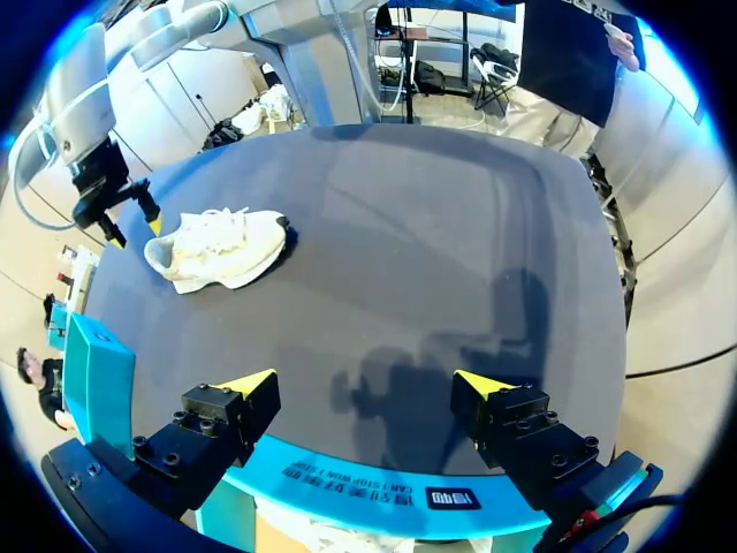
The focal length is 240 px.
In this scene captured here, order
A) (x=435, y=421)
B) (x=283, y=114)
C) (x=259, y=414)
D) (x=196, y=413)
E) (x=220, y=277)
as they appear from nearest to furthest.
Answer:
1. (x=196, y=413)
2. (x=259, y=414)
3. (x=435, y=421)
4. (x=220, y=277)
5. (x=283, y=114)

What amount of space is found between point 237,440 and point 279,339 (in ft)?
0.93

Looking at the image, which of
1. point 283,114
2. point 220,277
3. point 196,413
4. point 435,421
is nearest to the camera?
point 196,413

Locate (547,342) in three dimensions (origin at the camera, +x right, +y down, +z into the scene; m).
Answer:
(0.260, 0.087, 0.271)

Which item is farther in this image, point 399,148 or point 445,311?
point 399,148

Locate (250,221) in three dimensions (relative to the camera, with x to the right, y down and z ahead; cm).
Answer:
(-17.7, -9.2, 33.5)

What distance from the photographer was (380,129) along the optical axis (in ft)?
1.54

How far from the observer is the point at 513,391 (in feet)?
0.23

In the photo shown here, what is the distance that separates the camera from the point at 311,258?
372 millimetres

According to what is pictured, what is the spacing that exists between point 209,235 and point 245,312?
138mm

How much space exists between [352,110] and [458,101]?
1.64 metres

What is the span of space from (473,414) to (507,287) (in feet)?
0.94

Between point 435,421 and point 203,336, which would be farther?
point 203,336

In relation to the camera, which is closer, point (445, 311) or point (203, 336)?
point (445, 311)

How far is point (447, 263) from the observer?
33.7 cm

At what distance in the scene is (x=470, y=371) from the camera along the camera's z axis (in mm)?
279

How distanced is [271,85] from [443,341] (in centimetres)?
305.6

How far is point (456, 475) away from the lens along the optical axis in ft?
0.75

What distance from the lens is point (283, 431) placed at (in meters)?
0.28

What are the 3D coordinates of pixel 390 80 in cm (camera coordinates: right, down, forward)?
(23.9, -197.1, 176.1)

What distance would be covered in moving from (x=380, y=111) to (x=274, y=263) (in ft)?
2.90

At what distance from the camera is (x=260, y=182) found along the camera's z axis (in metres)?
0.46

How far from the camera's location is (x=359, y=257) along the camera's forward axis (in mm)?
360
